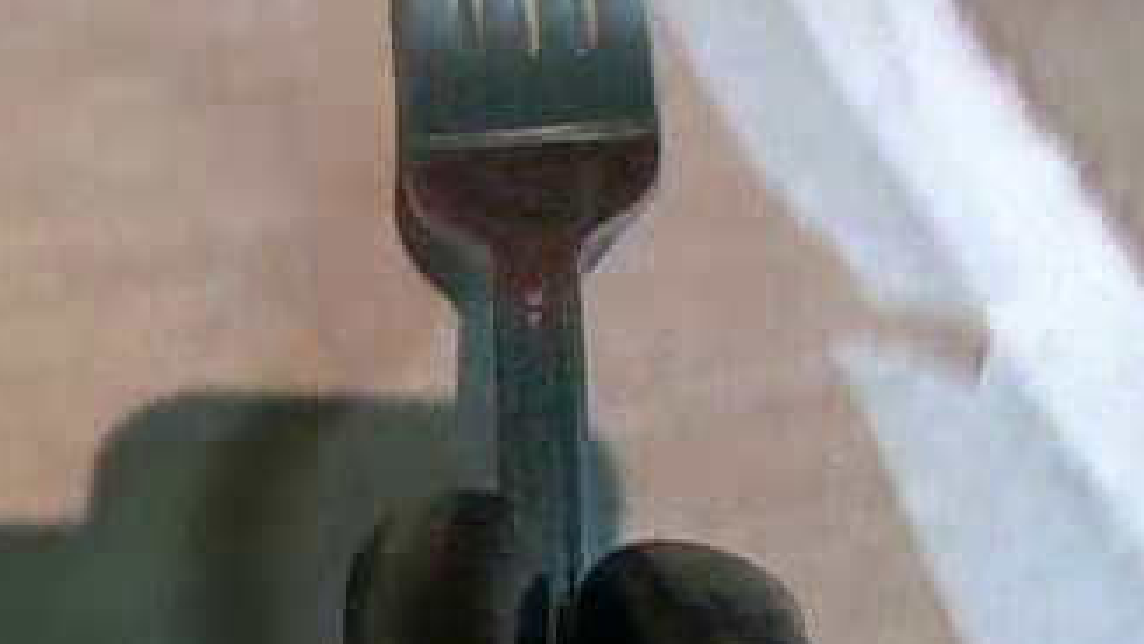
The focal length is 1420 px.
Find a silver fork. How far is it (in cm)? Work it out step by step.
Location: (526, 103)
Endpoints: (401, 151), (656, 140)
Size in pixels = √((656 − 401)² + (151 − 140)²) = 255 px
True size ≈ 2.9 cm
Distance = focal length × true size ÷ size in pixels = 1420 × 2.9 ÷ 255 = 16.1 cm
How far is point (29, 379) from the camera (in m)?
0.15
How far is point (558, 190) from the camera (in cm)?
16.0
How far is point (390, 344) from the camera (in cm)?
15.2
